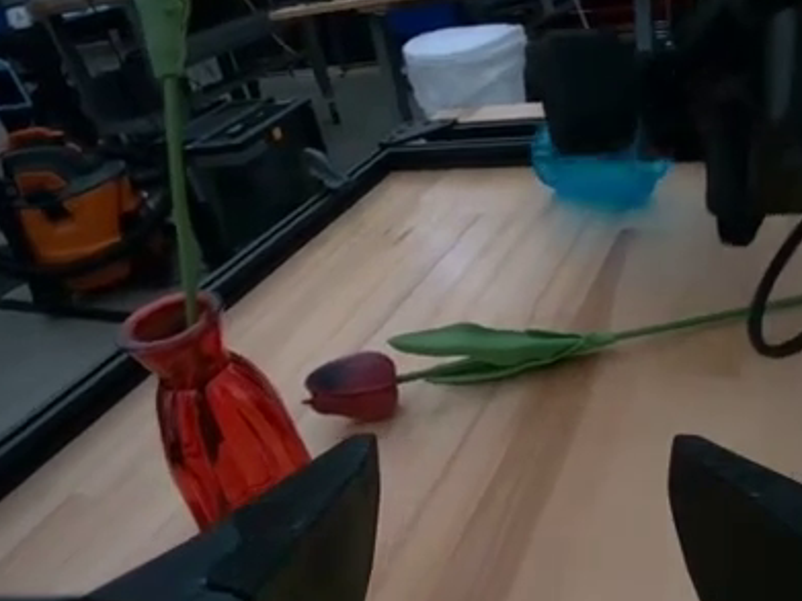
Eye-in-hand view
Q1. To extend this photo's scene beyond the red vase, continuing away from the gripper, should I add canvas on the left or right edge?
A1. left

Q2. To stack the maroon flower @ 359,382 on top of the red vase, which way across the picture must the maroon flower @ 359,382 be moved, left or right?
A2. left

